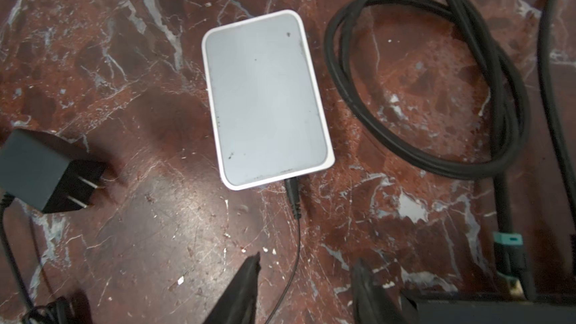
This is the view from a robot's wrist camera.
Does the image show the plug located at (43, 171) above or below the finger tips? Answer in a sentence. The plug located at (43, 171) appears above the finger tips in the image.
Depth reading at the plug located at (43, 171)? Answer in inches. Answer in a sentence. The photo places the plug located at (43, 171) at a depth of 5.6 inches.
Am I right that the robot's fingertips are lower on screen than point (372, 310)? No.
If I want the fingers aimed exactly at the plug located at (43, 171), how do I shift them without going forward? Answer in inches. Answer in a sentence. Lining up the fingers on the plug located at (43, 171) means moving them 6.3 inches to the left and 0.3 inches up.
